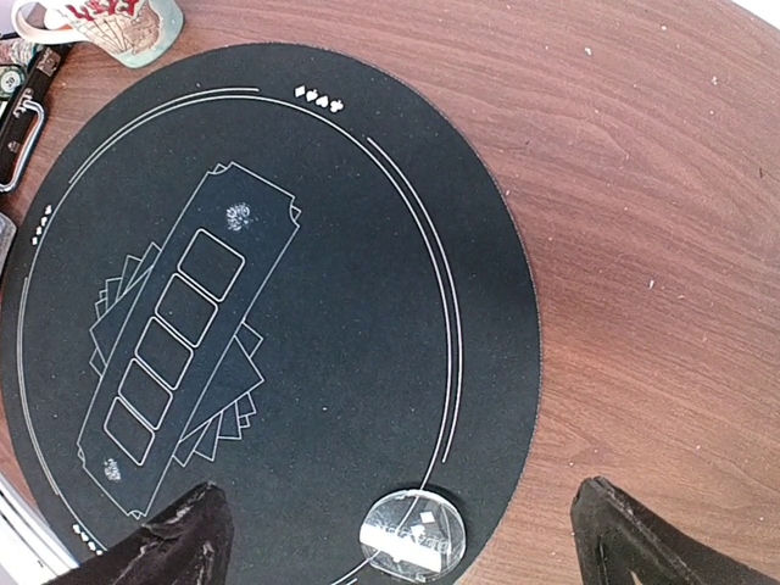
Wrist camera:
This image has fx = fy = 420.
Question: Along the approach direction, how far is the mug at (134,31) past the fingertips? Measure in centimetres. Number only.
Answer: 25.3

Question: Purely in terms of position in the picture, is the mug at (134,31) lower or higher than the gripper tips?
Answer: higher

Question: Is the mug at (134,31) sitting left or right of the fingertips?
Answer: left

